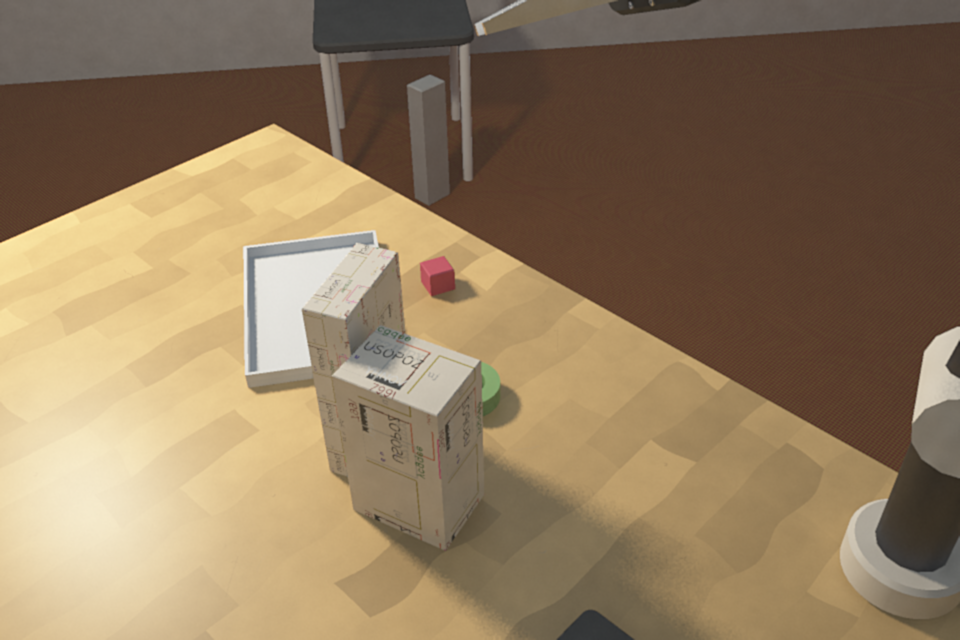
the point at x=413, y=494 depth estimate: 739 millimetres
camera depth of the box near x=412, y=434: 693 millimetres
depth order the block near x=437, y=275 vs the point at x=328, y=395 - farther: the block near x=437, y=275
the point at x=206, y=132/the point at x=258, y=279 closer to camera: the point at x=258, y=279
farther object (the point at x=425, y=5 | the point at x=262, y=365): the point at x=425, y=5
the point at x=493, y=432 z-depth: 863 millimetres
